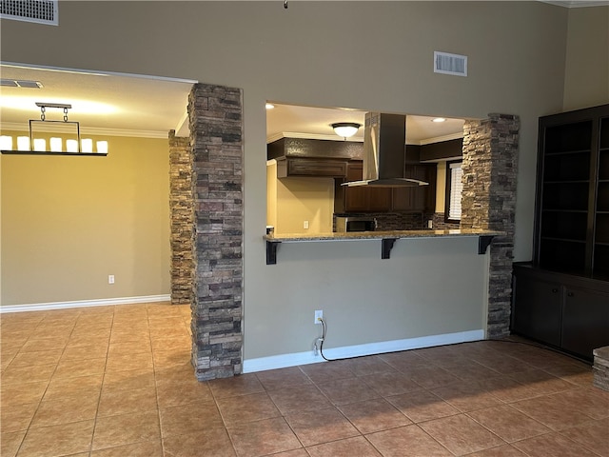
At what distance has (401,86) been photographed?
3758 millimetres

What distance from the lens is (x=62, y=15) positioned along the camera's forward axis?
2.79 meters

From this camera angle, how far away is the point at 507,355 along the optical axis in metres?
3.85

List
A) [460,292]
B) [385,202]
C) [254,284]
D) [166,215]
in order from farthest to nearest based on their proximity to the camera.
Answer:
[385,202] → [166,215] → [460,292] → [254,284]

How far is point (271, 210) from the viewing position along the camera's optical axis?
22.6 ft

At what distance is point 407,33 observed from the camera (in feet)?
12.2

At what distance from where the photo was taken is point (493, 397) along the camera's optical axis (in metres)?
3.03

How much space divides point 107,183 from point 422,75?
13.4ft

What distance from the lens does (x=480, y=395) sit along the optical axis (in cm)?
306

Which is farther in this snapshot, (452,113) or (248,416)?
(452,113)

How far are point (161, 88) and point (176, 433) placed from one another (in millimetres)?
2481

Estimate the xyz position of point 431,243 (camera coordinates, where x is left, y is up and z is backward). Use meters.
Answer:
(-1.23, -0.14, -4.04)

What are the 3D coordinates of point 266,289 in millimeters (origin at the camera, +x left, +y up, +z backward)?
(313, -510, -3463)

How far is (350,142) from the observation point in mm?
6418

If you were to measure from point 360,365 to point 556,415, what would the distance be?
4.79 ft

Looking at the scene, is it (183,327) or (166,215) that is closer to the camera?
(183,327)

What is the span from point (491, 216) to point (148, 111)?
11.9ft

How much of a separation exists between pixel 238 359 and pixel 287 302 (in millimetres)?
610

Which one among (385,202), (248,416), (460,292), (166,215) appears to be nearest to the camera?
(248,416)

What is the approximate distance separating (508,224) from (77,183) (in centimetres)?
513

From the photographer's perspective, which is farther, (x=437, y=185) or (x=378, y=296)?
(x=437, y=185)

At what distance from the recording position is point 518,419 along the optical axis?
8.95 feet

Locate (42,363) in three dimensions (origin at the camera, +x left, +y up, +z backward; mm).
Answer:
(2261, -1161, -3592)
